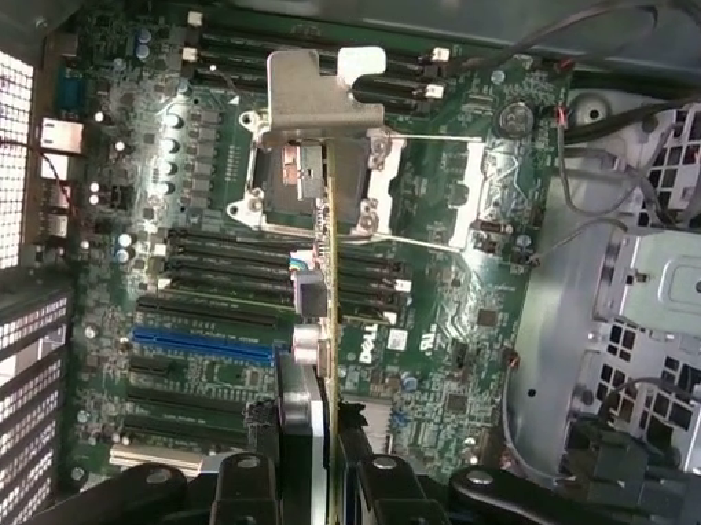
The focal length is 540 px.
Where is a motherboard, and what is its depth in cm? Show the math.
Location: (194, 223)
Opposite edges: (76, 236), (526, 282)
Apparent size = √((526 − 76)² + (282 − 236)²) = 452 px
Physical size ≈ 28.6 cm
Distance = focal length × physical size ÷ apparent size = 540 × 28.6 ÷ 452 = 34.2 cm
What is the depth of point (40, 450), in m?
0.33
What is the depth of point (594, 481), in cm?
28.0
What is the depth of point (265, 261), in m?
0.34
